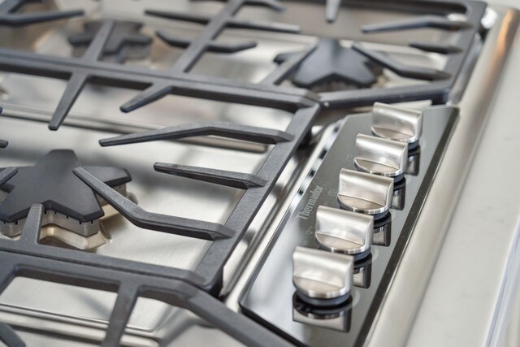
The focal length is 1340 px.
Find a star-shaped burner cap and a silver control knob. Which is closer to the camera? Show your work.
Star-shaped burner cap: pixel (332, 66), depth ≈ 123.2 cm
Silver control knob: pixel (322, 274), depth ≈ 90.4 cm
Comparison: 90.4 < 123.2
Answer: silver control knob
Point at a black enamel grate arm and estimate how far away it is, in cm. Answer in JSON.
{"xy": [203, 131], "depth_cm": 108.8}
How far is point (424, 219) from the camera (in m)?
1.00
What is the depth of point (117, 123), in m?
1.17
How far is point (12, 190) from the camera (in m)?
1.03
